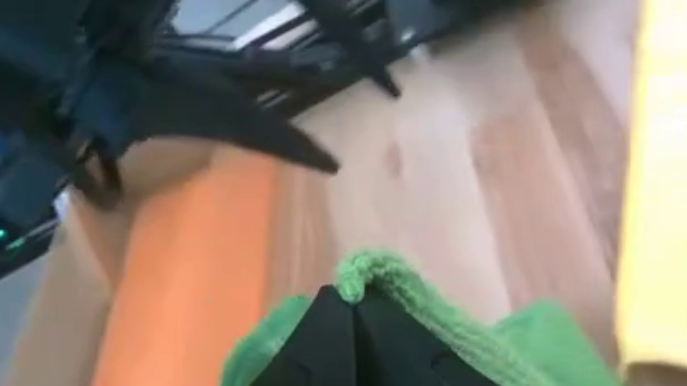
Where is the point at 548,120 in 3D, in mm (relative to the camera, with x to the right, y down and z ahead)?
(110, -39, 307)

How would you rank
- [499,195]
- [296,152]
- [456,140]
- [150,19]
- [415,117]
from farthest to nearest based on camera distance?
1. [415,117]
2. [456,140]
3. [499,195]
4. [296,152]
5. [150,19]

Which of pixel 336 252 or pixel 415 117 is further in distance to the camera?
pixel 415 117

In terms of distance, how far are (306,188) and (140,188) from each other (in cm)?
19.8

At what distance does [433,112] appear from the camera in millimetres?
361

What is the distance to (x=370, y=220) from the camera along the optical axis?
33.8 cm

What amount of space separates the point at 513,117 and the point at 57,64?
0.27m

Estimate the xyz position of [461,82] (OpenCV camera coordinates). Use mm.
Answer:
(75, -72, 363)

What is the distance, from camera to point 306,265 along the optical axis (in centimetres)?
34.7

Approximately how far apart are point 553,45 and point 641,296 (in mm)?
169

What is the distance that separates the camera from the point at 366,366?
0.08 metres

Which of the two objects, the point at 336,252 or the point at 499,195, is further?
the point at 336,252

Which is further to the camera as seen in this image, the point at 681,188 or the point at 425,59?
the point at 425,59

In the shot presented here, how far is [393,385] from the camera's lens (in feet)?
0.23

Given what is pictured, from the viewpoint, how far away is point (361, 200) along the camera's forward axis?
1.156 ft

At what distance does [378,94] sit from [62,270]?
0.29 metres

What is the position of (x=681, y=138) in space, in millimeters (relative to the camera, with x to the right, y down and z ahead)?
(151, -24, 260)

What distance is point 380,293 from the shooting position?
10.1 cm

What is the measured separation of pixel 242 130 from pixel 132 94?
38 millimetres

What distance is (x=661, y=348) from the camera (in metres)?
0.21

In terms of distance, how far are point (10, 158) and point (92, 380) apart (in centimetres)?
30.5

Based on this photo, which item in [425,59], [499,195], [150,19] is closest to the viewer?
[150,19]

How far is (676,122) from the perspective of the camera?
266mm
